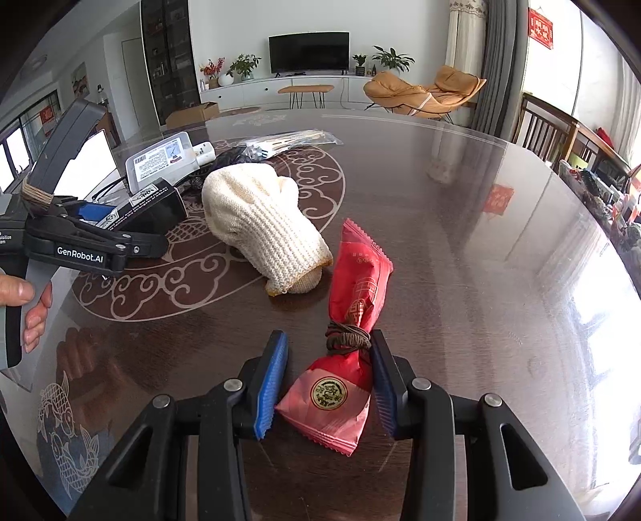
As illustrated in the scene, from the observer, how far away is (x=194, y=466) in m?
0.084

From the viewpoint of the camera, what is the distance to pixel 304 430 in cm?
8.1

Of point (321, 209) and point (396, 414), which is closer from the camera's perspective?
point (396, 414)

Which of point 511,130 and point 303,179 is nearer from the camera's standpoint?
point 303,179

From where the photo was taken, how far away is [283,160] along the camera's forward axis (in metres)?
0.270

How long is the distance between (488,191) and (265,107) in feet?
9.467

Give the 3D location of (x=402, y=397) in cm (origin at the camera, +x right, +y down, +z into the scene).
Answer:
(2.5, 4.0, 7.0)

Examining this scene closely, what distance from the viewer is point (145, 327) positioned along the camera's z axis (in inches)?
5.23

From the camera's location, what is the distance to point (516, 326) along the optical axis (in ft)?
0.423

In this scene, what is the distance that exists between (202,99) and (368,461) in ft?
11.428

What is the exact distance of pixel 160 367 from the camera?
0.382 feet

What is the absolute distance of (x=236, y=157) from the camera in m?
0.220

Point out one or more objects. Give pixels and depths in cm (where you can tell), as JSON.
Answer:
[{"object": "black box", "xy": [152, 204], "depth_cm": 16.8}, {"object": "brown cord", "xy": [348, 341]}, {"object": "cream knitted glove", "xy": [261, 224], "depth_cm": 13.6}]

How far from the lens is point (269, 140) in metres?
0.260

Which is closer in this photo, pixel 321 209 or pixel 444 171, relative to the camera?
pixel 321 209

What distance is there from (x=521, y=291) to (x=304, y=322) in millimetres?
164

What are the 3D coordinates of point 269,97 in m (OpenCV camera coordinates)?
(-0.632, -1.993, 2.196)

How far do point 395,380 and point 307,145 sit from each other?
30.3cm
